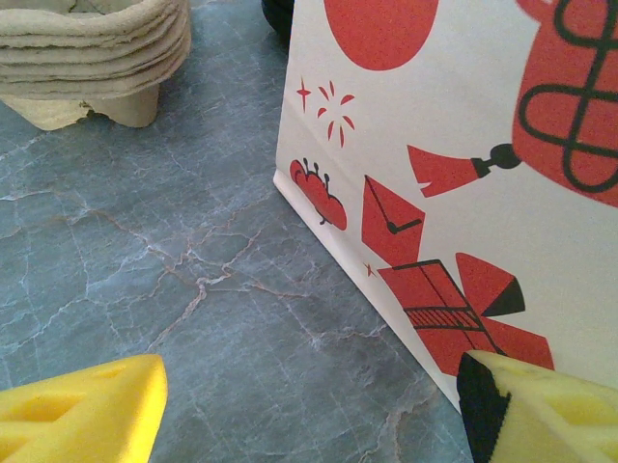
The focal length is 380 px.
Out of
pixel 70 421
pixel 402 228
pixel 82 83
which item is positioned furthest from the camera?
pixel 82 83

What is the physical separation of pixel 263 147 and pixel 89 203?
0.089 meters

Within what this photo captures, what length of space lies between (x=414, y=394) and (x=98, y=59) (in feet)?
0.576

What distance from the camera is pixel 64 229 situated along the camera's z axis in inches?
6.58

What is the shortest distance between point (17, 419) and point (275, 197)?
0.136m

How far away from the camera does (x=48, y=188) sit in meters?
0.176

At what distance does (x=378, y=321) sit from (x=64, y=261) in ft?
0.446

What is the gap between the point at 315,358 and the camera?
0.499ft

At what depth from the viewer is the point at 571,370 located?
8.9 cm

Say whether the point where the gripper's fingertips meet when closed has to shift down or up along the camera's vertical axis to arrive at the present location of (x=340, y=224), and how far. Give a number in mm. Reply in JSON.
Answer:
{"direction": "up", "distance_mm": 38}

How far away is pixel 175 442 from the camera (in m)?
0.132

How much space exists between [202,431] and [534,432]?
11.1cm

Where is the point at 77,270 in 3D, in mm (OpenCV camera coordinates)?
(-95, 16, 159)

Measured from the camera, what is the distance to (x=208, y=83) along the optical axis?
0.730 ft

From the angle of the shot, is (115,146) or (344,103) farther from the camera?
(115,146)

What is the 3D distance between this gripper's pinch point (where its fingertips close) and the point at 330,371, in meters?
0.061

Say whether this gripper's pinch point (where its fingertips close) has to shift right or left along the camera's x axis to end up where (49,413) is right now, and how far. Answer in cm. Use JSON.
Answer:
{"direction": "left", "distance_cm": 5.1}

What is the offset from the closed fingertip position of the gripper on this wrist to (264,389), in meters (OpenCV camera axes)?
(-0.017, 0.025, 0.051)

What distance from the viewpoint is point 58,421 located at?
0.205ft

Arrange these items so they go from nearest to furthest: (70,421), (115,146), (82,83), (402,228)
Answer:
(70,421) → (402,228) → (82,83) → (115,146)

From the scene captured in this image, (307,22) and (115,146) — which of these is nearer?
(307,22)

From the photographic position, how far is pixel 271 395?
143 millimetres

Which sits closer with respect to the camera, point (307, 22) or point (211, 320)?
point (307, 22)

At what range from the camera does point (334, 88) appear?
11.6 centimetres

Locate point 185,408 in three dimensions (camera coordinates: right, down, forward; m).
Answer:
(-0.043, 0.064, 0.138)

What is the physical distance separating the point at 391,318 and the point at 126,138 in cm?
15.9

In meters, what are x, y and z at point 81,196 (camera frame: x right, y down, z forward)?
(-0.104, -0.017, 0.176)
